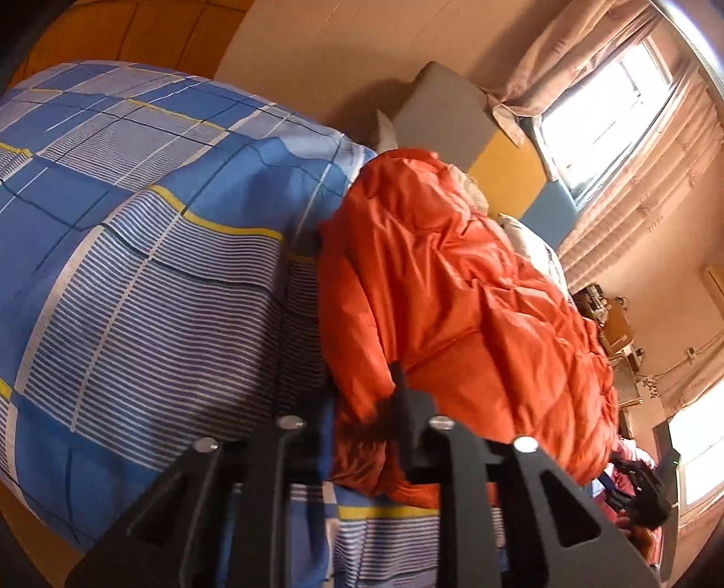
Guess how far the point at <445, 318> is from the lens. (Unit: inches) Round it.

5 in.

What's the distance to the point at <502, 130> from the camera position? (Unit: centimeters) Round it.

90 cm.

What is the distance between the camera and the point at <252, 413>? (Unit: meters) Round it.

0.11 m.

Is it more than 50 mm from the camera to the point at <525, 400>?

Yes.

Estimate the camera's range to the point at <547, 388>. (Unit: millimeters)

120 mm.

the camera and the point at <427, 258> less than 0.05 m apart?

No.

